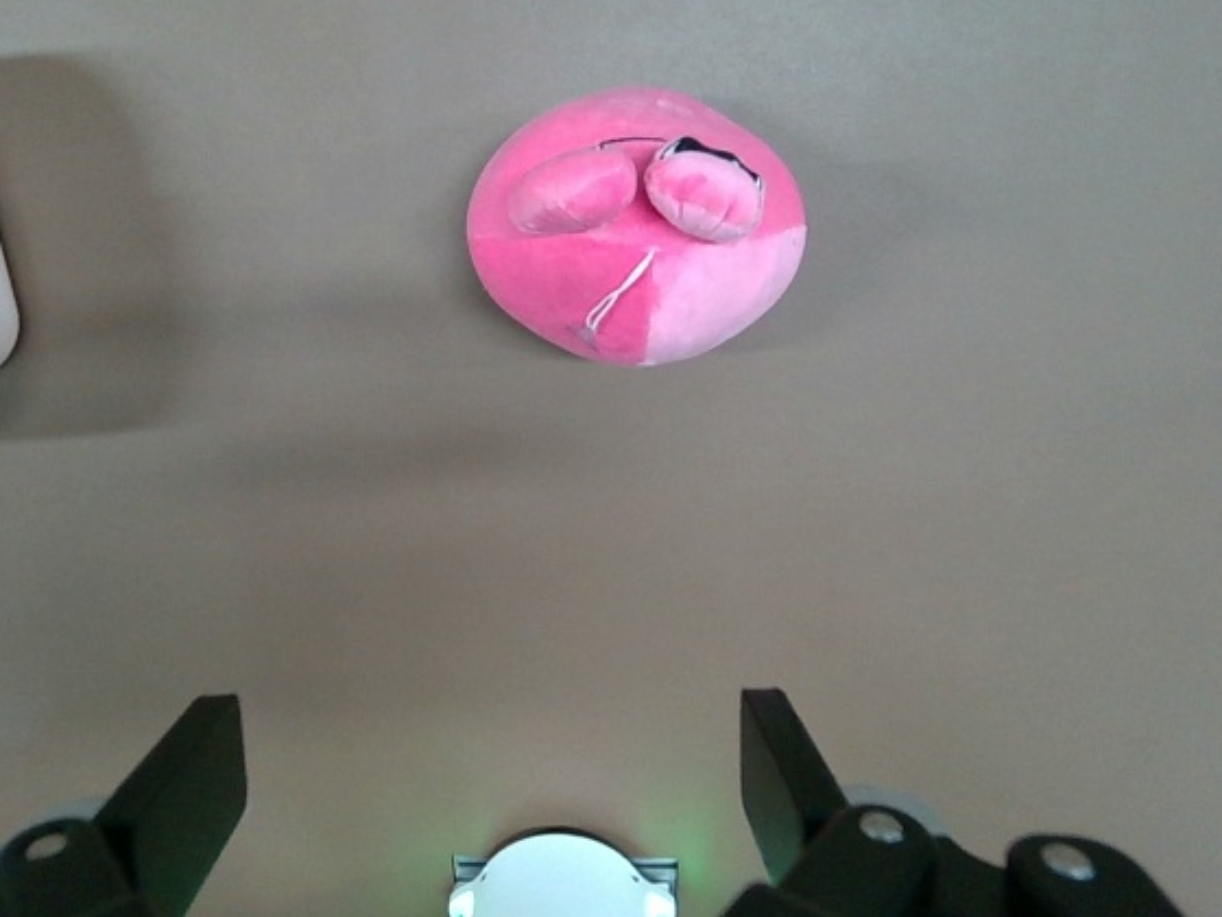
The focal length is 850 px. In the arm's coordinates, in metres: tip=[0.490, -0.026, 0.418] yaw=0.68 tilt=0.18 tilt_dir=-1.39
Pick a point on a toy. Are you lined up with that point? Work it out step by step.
Toy: at (636, 225)
Where the gripper would land: (571, 353)
Error right in the picture ~ 0.033 m
Error up in the picture ~ 0.074 m
Picture right, in the arm's axes = (cos(yaw), sin(yaw)) = (cos(0.68), sin(0.68)) = (0.778, 0.629)
Picture up, in the arm's axes = (-sin(yaw), cos(yaw)) = (-0.629, 0.778)
Move = error right * picture right + error up * picture up = 0.033 * (0.778, 0.629) + 0.074 * (-0.629, 0.778) = (-0.021, 0.078) m
New position = tip + move = (0.490, -0.026) + (-0.021, 0.078) = (0.469, 0.052) m
Length of the move = sqrt((-0.021)**2 + 0.078**2) = 0.081 m
Lined up (within 0.02 m)? 0.081 >= 0.02, so no
